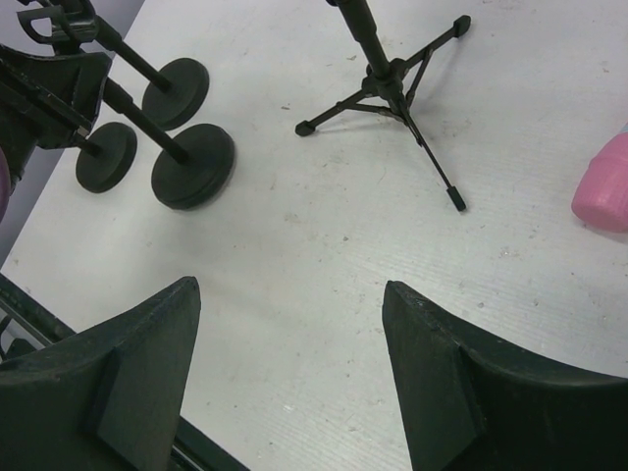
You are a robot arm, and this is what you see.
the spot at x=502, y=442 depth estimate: 6 cm
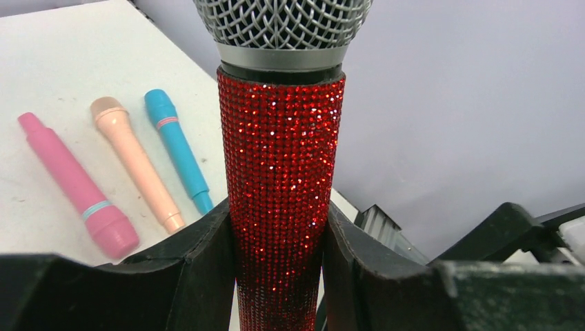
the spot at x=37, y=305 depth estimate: 3 cm
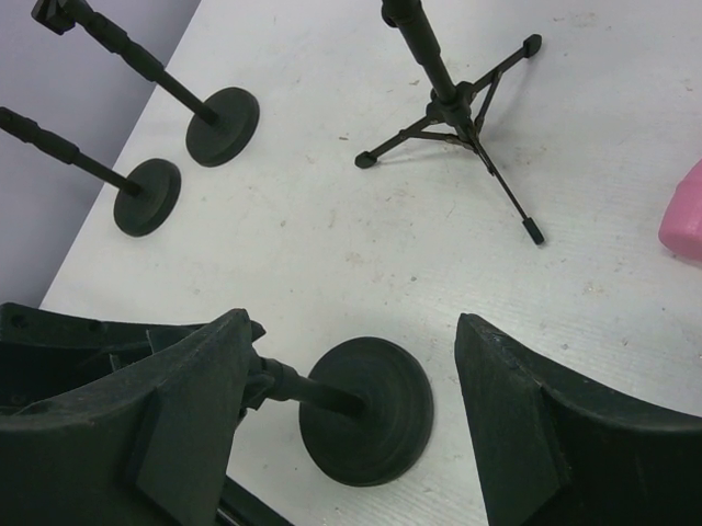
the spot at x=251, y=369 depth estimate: 23 cm
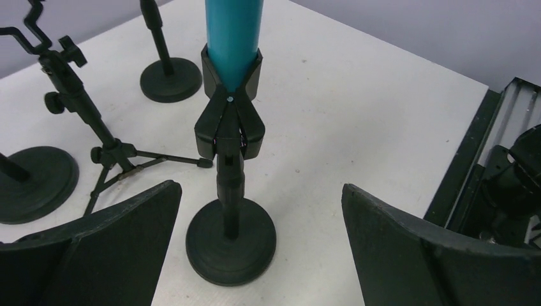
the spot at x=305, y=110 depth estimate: 48 cm
